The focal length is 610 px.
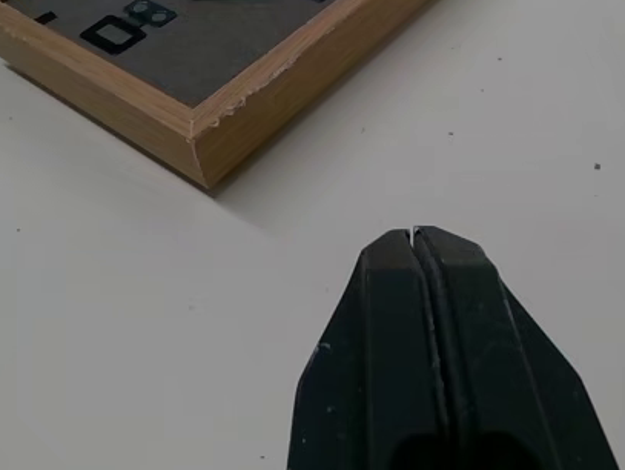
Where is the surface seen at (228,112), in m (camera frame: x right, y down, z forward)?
(-0.024, -0.034, 0.170)

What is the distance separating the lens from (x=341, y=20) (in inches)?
7.58

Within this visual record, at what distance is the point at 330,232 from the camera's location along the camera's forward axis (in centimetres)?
17.1

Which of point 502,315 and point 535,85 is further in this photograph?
point 535,85

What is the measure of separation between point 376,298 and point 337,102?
0.139 m

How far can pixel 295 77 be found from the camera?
0.612ft

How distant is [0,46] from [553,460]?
227 millimetres

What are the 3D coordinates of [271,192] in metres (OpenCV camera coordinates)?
(-0.012, -0.013, 0.181)

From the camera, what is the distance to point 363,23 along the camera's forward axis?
0.663ft

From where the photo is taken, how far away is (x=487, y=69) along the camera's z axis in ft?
0.675

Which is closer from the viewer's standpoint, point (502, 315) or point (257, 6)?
point (502, 315)

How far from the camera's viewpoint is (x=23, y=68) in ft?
0.703

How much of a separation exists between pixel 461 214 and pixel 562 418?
11.4 cm

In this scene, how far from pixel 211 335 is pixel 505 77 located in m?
0.131

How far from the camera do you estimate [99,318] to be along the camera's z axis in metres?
0.163

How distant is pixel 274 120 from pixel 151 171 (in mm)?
41

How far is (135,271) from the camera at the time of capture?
6.68 inches

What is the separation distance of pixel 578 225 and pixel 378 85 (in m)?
0.081

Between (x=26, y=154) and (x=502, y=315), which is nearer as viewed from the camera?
(x=502, y=315)

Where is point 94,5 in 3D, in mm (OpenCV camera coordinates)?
(-78, -83, 216)

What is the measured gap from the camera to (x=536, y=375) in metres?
0.065
